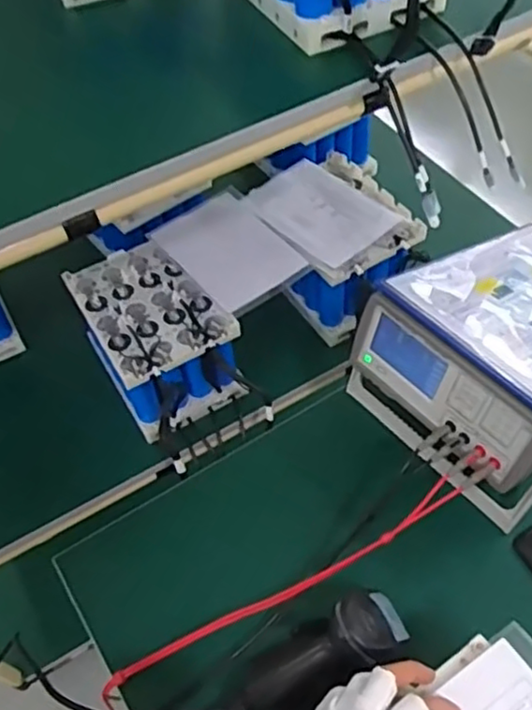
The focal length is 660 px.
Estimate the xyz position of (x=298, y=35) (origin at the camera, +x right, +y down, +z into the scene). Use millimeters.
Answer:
(35, -334, 726)

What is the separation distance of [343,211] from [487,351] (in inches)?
17.26

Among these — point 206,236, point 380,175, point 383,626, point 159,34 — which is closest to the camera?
point 383,626

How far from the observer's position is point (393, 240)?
98.9 cm

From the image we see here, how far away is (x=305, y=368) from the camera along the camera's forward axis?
108.6 centimetres

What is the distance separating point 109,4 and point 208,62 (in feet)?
0.507

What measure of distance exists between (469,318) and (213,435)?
46.4 centimetres

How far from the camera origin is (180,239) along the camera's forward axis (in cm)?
103.0

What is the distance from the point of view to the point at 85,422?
131.9cm

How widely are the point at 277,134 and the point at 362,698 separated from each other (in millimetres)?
524

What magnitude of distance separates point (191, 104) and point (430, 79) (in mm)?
405

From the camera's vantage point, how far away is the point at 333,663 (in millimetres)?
570

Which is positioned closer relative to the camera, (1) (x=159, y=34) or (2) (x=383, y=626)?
(2) (x=383, y=626)

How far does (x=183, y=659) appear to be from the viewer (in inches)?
25.75

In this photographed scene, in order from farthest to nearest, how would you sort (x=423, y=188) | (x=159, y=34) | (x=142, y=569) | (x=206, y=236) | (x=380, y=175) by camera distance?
1. (x=380, y=175)
2. (x=206, y=236)
3. (x=159, y=34)
4. (x=142, y=569)
5. (x=423, y=188)

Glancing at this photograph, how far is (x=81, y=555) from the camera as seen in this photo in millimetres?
779

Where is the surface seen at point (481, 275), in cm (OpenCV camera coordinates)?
(24.8, -8.8, 75.8)

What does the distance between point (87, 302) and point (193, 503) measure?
0.338m

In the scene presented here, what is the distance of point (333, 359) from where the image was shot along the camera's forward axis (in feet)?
3.556

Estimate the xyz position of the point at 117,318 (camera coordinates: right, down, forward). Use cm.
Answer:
(-20.7, -4.8, 93.9)

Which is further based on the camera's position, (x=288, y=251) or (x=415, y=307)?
(x=288, y=251)

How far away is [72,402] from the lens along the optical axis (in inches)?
50.38

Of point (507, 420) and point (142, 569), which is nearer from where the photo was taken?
point (507, 420)
